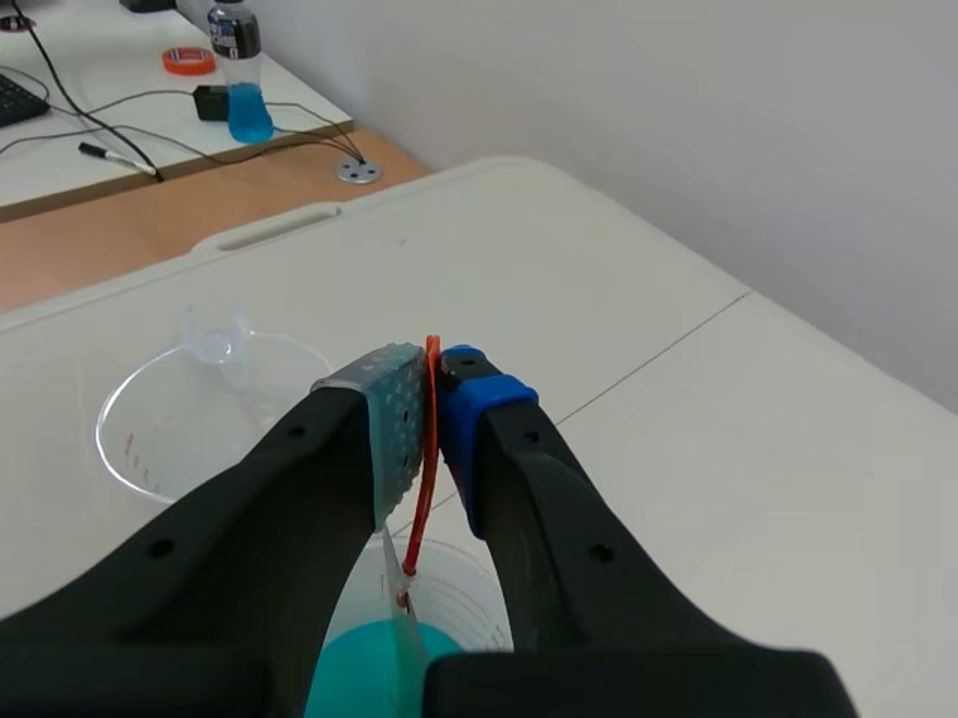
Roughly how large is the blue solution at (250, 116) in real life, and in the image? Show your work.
Actual span ≈ 9.0 cm
Edge pixels: (250, 83), (250, 142)
Span in pixels = 142 - 83 = 59 px
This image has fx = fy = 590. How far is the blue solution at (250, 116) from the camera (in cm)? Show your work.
Distance from the camera = focal length · actual span / span in pixels = 590 · 9.0 / 59 = 90.0 cm
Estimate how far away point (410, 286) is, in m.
0.434
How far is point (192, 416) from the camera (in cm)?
27.3
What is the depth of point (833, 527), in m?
0.332
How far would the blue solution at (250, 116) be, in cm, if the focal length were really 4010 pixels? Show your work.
Distance from the camera = focal length · actual span / span in pixels = 4010 · 9.0 / 59 = 611.7 cm
